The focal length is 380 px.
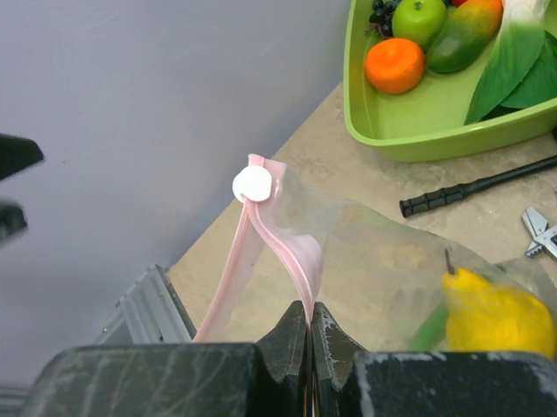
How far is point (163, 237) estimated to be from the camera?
65.4 centimetres

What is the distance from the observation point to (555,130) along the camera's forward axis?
38.2cm

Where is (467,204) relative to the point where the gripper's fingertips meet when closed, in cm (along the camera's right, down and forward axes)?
(20.6, -4.2, 27.0)

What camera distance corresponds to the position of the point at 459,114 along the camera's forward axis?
1.541 ft

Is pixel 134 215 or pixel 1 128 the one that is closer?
pixel 1 128

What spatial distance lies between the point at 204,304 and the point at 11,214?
1.449 ft

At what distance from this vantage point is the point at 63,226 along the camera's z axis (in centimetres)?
56.0

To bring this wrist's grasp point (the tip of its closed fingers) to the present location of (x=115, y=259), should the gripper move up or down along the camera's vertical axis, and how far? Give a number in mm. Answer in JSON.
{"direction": "down", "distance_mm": 44}

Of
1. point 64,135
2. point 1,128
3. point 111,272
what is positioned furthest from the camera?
point 111,272

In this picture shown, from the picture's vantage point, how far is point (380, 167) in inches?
19.92

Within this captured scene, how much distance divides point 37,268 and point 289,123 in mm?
441

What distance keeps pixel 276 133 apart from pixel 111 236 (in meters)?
0.310

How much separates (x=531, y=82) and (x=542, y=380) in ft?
1.418

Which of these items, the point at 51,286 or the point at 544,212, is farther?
the point at 51,286

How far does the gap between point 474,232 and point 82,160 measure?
0.502 metres

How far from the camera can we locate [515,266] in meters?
0.352

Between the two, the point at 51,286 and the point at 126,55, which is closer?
the point at 126,55

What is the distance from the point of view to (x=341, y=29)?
0.616m

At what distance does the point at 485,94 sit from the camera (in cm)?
39.2

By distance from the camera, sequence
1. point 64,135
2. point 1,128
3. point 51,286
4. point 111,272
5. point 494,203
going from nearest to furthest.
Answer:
point 494,203
point 1,128
point 64,135
point 51,286
point 111,272

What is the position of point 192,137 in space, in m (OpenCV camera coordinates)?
(-0.128, -0.108, 0.589)

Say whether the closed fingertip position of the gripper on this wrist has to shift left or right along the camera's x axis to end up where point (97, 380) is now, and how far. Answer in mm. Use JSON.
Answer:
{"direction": "left", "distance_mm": 27}

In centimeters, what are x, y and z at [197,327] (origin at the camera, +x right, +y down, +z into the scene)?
(-11.7, 17.4, 55.8)

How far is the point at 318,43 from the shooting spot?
1.998 feet

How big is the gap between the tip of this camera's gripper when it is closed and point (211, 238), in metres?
0.503

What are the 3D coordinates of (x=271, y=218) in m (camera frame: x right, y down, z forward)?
(-0.002, 0.004, 0.158)

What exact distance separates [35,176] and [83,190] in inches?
2.32
